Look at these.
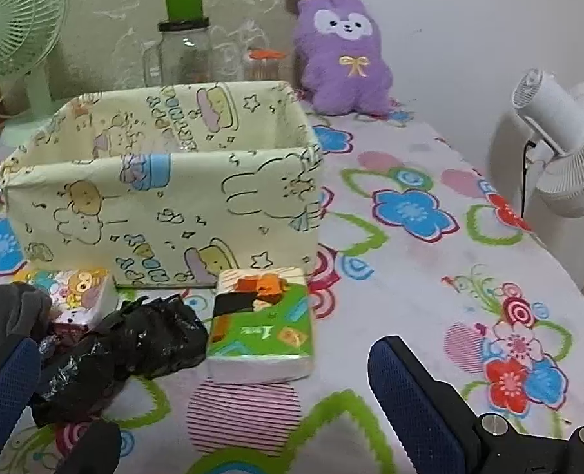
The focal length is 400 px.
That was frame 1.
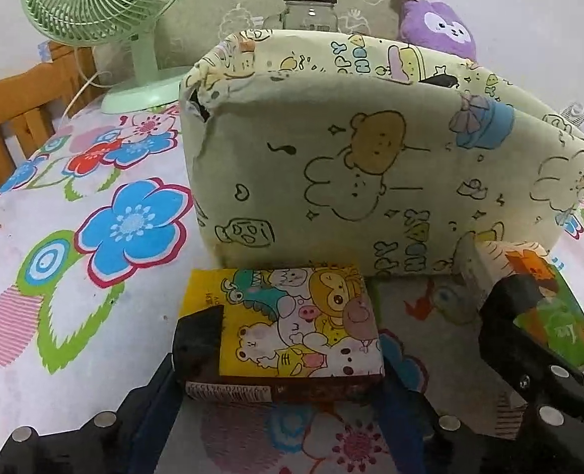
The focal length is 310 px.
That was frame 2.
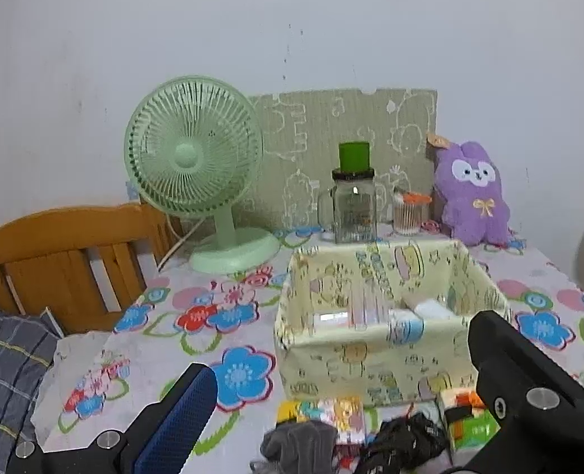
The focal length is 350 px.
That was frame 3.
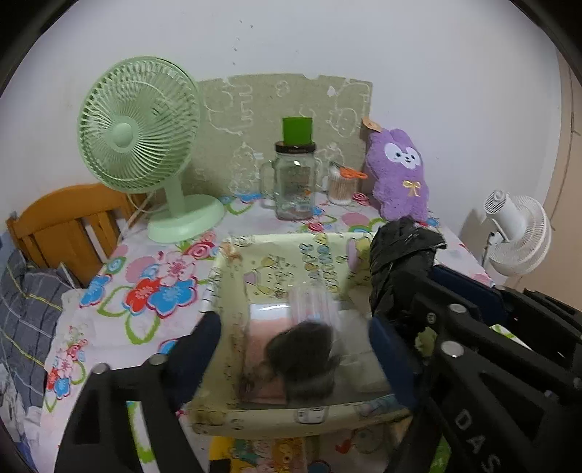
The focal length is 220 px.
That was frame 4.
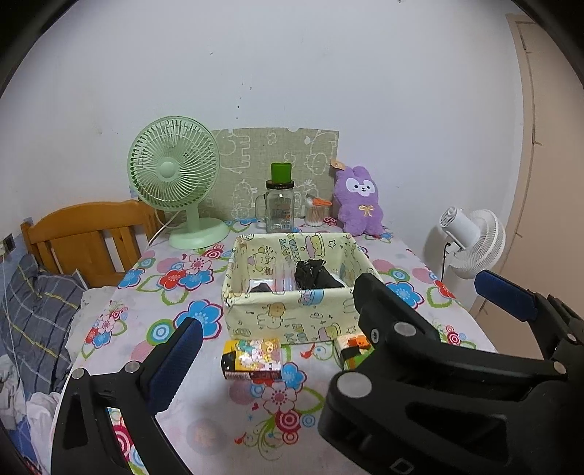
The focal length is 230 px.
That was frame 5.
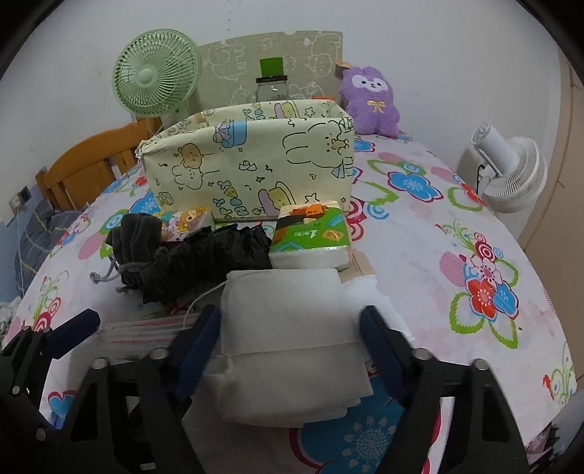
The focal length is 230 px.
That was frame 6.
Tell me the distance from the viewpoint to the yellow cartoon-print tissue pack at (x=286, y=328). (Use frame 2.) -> Depth: 10.3 centimetres.
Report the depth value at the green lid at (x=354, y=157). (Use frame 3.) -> Its depth is about 54.5 centimetres.
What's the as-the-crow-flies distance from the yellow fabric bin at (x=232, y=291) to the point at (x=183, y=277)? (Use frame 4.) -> My estimate is 15.0 centimetres.
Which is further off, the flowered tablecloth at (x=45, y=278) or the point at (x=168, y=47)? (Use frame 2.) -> The farther one is the point at (x=168, y=47).
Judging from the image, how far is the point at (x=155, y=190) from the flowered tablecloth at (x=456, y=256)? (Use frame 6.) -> Roughly 29.3 centimetres in a straight line.
